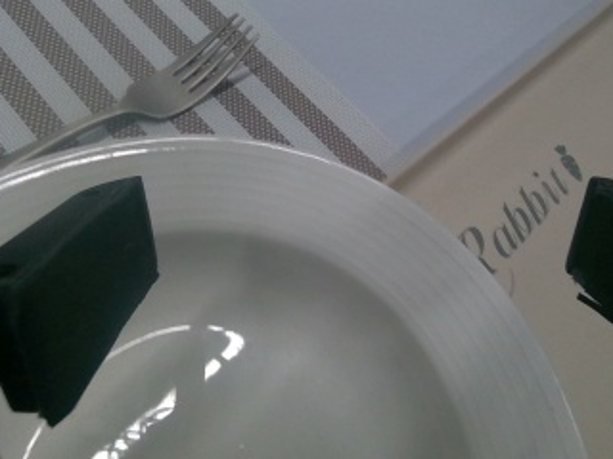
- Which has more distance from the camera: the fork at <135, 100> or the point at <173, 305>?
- The fork at <135, 100>
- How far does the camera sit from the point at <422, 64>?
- About 211 mm
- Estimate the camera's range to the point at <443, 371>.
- About 122 mm
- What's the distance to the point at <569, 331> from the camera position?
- About 157 mm
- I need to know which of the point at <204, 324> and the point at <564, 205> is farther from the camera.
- The point at <564, 205>
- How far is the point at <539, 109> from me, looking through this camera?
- About 200 mm
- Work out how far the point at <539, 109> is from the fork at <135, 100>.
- About 190 mm
